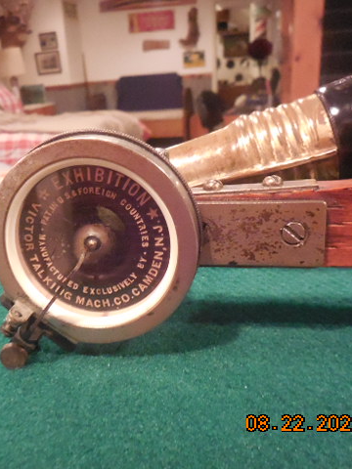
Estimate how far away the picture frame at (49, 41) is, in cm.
651.3
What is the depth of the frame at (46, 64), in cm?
662.7
